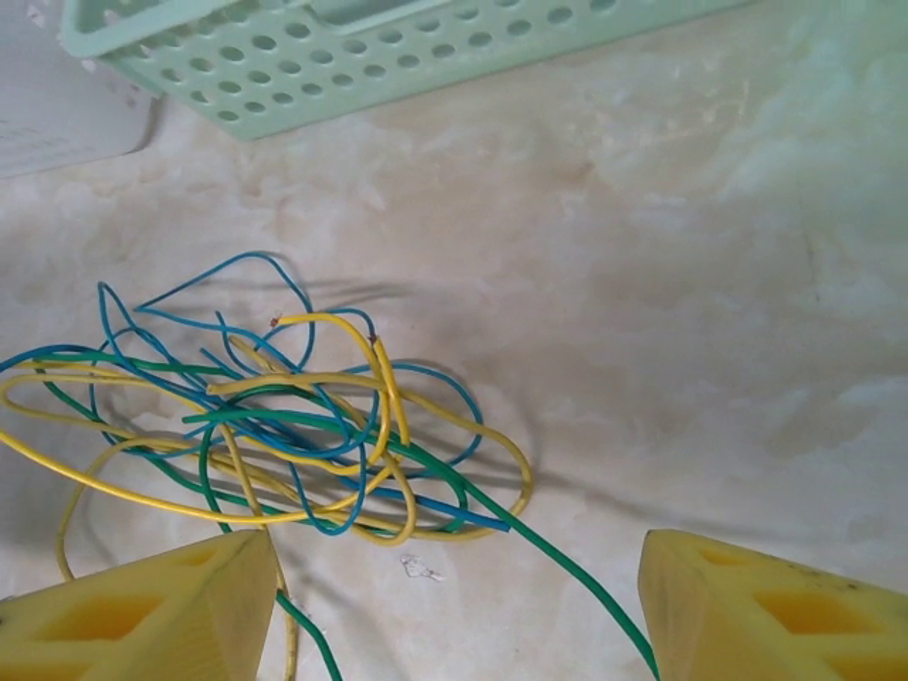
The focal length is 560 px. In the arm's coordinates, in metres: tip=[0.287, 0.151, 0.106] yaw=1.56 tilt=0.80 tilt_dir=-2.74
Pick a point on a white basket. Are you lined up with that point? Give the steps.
White basket: at (71, 109)
Where the gripper would land if lowered vertically: (569, 527)
Gap right in the picture ≈ -0.203 m
Gap up in the picture ≈ 0.180 m
Picture right, in the arm's axes = (cos(yaw), sin(yaw)) = (cos(1.56), sin(1.56)) = (0.011, 1.000)
Picture up, in the arm's axes = (-sin(yaw), cos(yaw)) = (-1.000, 0.011)
Move = gap right · picture right + gap up · picture up = -0.203 · (0.011, 1.000) + 0.180 · (-1.000, 0.011) = (-0.182, -0.201) m
New position = tip + move = (0.287, 0.151) + (-0.182, -0.201) = (0.105, -0.050) m
Distance to move = √((-0.182)² + (-0.201)²) = 0.271 m
Lined up (within 0.02 m)? 0.271 ≥ 0.02, so no
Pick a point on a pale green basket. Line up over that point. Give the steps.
Pale green basket: at (266, 67)
Where the gripper would land if lowered vertically: (569, 527)
Gap right in the picture ≈ -0.100 m
Gap up in the picture ≈ 0.173 m
Picture right, in the arm's axes = (cos(yaw), sin(yaw)) = (cos(1.56), sin(1.56)) = (0.011, 1.000)
Picture up, in the arm's axes = (-sin(yaw), cos(yaw)) = (-1.000, 0.011)
Move = gap right · picture right + gap up · picture up = -0.100 · (0.011, 1.000) + 0.173 · (-1.000, 0.011) = (-0.174, -0.098) m
New position = tip + move = (0.287, 0.151) + (-0.174, -0.098) = (0.113, 0.053) m
Distance to move = √((-0.174)² + (-0.098)²) = 0.200 m
Lined up before the move (within 0.02 m)? 0.200 ≥ 0.02, so no
